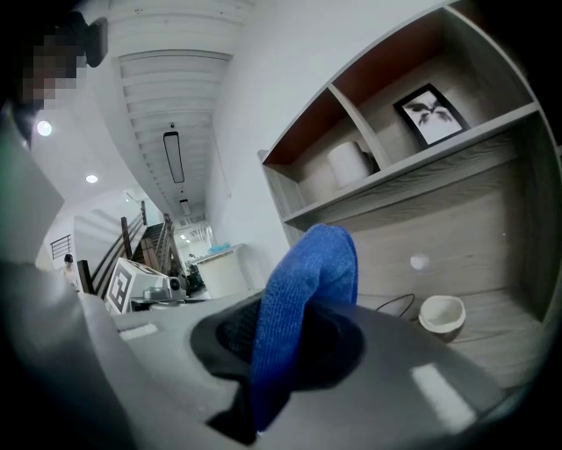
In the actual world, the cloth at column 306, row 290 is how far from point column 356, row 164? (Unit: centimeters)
27
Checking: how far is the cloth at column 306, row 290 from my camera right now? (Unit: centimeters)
7
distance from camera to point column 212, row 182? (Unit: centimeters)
206
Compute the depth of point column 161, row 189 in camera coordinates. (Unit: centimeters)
237
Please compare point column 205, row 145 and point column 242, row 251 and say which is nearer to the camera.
point column 242, row 251
